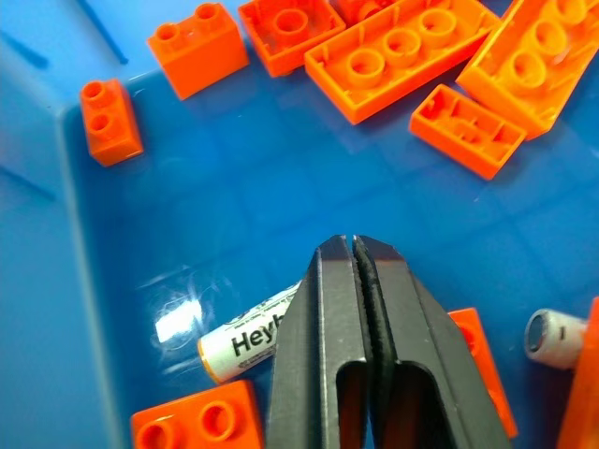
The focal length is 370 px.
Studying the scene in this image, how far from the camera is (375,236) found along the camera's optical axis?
0.124m

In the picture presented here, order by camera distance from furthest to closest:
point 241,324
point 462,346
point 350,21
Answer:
1. point 350,21
2. point 241,324
3. point 462,346

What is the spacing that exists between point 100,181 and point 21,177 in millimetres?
25

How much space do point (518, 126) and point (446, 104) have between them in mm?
24

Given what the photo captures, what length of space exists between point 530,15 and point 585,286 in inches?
3.66

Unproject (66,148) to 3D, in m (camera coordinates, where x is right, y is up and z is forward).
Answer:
(-0.094, 0.031, 0.150)

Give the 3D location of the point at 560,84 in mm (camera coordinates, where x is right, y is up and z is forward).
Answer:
(88, 47, 121)

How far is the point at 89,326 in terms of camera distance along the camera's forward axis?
0.120m

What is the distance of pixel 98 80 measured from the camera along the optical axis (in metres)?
0.145

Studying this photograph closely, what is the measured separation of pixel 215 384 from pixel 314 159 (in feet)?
0.274

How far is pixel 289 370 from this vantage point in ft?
0.198

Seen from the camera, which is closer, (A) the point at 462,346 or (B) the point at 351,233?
(A) the point at 462,346

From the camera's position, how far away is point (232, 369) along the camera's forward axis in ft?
0.342

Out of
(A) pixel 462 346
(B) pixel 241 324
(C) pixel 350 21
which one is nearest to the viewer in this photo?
(A) pixel 462 346

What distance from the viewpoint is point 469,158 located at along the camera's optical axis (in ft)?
0.402

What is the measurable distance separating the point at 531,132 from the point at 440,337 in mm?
92

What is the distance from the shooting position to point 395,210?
126 mm

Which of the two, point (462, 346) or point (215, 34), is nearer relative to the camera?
point (462, 346)

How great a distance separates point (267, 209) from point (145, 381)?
2.68 inches

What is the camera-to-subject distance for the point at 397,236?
0.403ft

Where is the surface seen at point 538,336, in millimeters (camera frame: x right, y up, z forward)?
(67, -31, 101)

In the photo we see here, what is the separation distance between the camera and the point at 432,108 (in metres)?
0.127

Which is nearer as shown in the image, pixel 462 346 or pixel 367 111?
pixel 462 346
